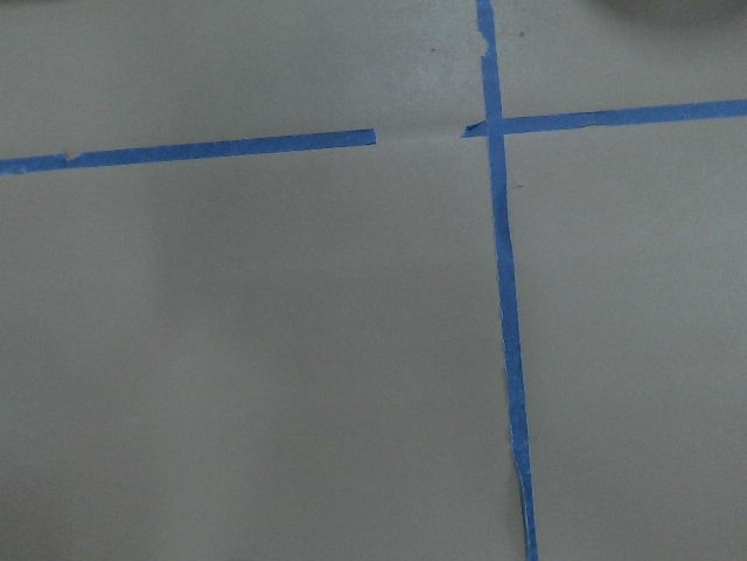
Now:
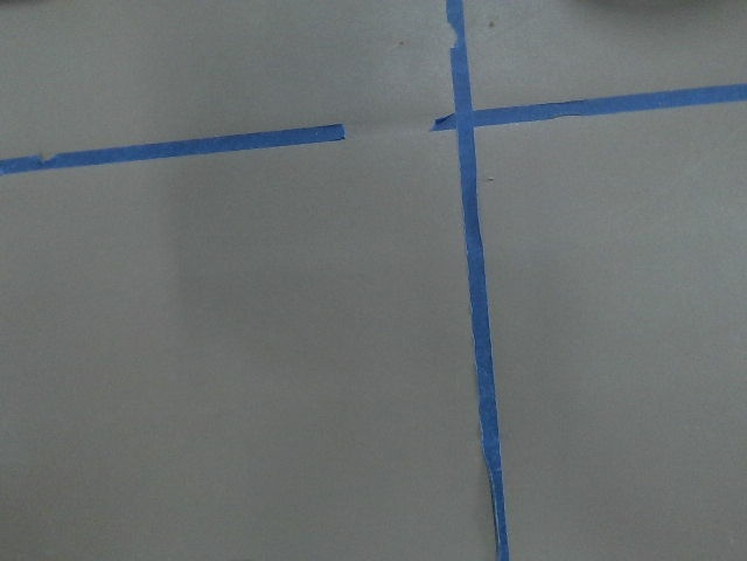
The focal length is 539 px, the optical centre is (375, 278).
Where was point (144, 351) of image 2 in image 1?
[171, 353]
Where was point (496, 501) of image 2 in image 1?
[525, 504]
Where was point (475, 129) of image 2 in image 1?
[505, 136]
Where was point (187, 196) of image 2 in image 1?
[216, 198]
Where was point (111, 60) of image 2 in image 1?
[138, 59]
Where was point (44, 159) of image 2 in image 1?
[69, 158]
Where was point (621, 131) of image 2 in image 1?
[647, 141]
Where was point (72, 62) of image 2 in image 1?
[98, 60]
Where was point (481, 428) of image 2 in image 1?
[511, 431]
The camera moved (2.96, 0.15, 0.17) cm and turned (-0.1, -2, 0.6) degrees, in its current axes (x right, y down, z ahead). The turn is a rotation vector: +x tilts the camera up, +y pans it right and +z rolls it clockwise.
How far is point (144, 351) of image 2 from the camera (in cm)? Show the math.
Same point in image 1: (171, 353)
Lens distortion: small
Without the rotation = (171, 353) rotated by (0.1, 2, -0.6) degrees = (193, 353)
Disparity in x = 193 - 144 = 49 px
Pixels from centre = 193 - 375 = -182 px
Depth = (focal length · move right - pixels from centre · move ahead) / disparity = (539 · 2.96 - (-182) · 0.17) / 49 = (1595.44 - (-30.94)) / 49 = 1626.38 / 49 = 33.2 cm
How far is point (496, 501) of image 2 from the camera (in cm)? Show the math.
Same point in image 1: (525, 504)
Lens distortion: small
Without the rotation = (525, 504) rotated by (0.1, 2, -0.6) degrees = (548, 504)
Disparity in x = 548 - 496 = 52 px
Pixels from centre = 548 - 375 = 173 px
Depth = (focal length · move right - pixels from centre · move ahead) / disparity = (539 · 2.96 - 173 · 0.17) / 52 = (1595.44 - 29.41) / 52 = 1566.03 / 52 = 30.1 cm
